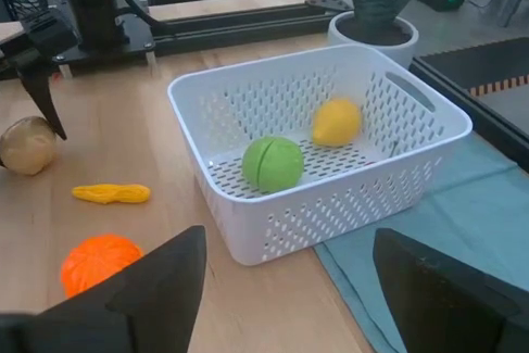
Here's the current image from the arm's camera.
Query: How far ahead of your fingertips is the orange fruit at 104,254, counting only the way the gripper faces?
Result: 0.103 meters
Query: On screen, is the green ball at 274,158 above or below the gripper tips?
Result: Above
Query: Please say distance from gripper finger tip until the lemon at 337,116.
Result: 0.249 meters
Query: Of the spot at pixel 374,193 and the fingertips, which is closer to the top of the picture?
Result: The spot at pixel 374,193
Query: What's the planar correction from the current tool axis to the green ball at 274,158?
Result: 0.001 meters right and 0.023 meters down
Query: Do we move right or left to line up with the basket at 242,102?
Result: Left
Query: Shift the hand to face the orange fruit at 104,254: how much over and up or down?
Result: 0.111 meters left and 0.066 meters down
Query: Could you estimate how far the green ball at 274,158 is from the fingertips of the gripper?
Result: 0.184 meters
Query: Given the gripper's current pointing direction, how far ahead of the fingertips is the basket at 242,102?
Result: 0.234 meters
